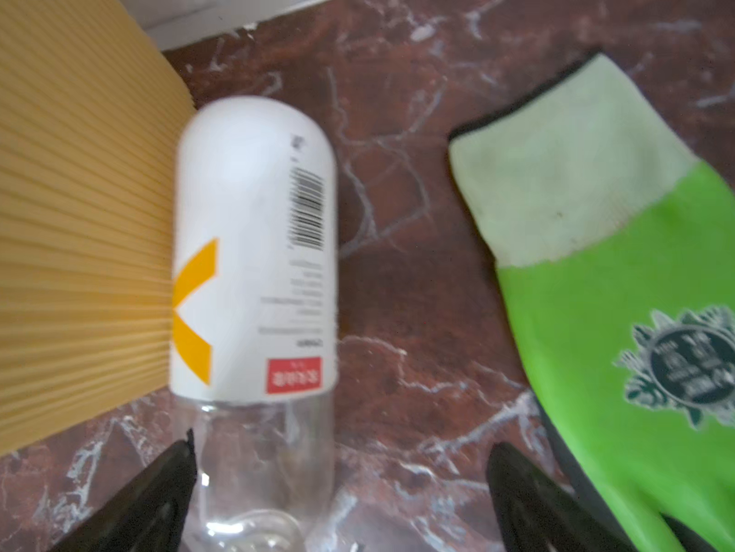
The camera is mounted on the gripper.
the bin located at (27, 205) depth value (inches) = 3
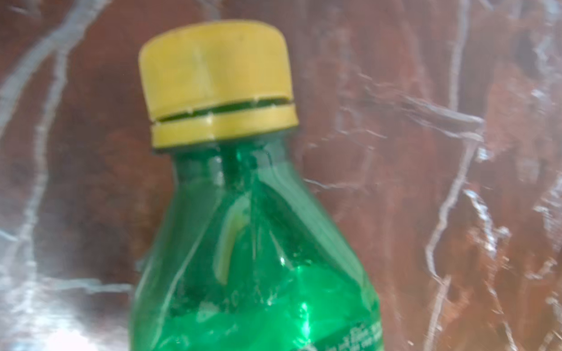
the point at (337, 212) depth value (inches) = 5
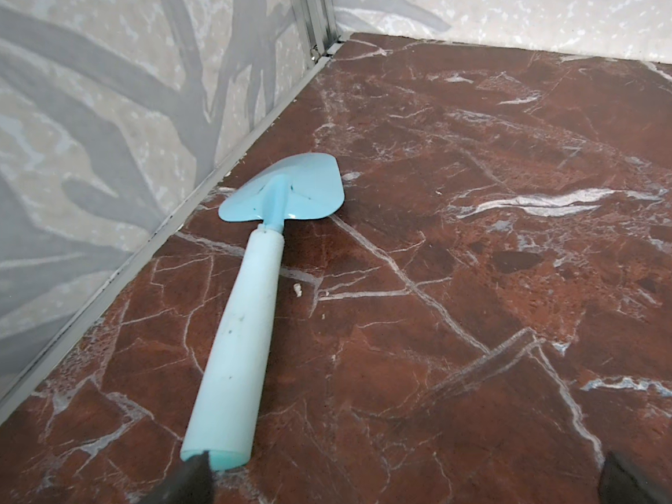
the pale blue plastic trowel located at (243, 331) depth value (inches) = 7
